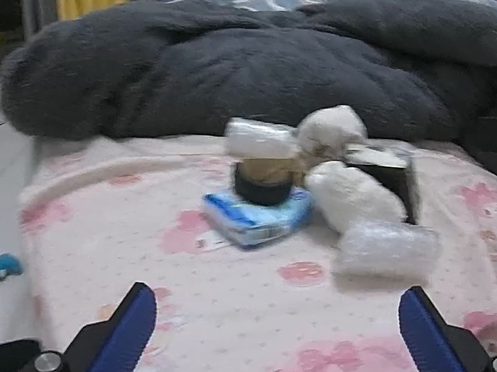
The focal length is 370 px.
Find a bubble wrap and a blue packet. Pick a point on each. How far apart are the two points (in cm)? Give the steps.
Bubble wrap: at (389, 252), depth ≈ 21.6 cm
Blue packet: at (257, 217), depth ≈ 26.2 cm
Offset across the image ≈ 8.4 cm
Depth offset = 26.2 - 21.6 = 4.6 cm
Distance = sqrt(offset across the image^2 + depth offset^2) = sqrt(8.4^2 + 4.6^2) = 9.6 cm
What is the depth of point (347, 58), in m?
0.43
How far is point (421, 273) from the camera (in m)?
0.22
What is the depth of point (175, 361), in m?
0.18
